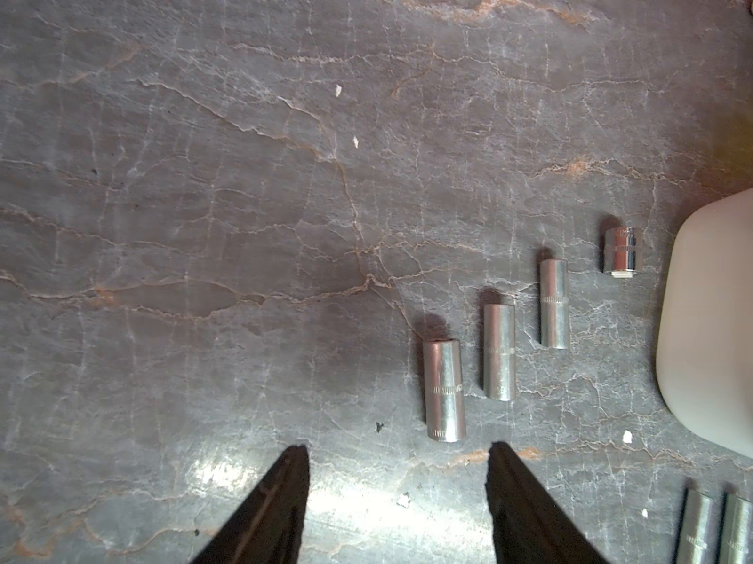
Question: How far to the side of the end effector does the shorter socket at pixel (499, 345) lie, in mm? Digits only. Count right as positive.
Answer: 55

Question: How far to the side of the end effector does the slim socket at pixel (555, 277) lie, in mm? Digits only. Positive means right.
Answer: 91

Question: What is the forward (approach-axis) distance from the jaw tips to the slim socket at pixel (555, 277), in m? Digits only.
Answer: 0.101

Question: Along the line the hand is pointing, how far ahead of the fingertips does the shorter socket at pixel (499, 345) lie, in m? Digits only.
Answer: 0.074

